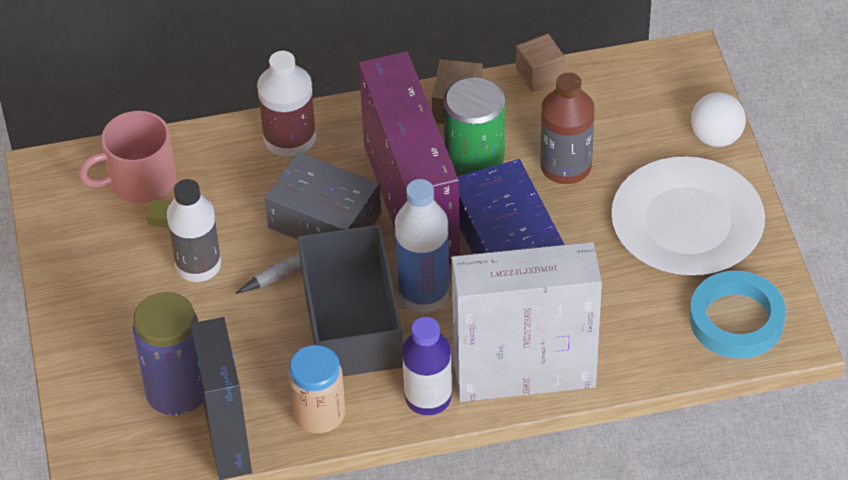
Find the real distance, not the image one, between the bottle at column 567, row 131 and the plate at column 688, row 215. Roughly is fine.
18 centimetres
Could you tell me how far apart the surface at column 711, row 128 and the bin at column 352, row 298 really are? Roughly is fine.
49 centimetres
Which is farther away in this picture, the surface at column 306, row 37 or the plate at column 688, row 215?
the surface at column 306, row 37
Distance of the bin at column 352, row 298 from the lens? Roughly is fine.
288 centimetres
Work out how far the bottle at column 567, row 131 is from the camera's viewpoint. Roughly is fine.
291 centimetres
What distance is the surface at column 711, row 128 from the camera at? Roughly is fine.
297 centimetres
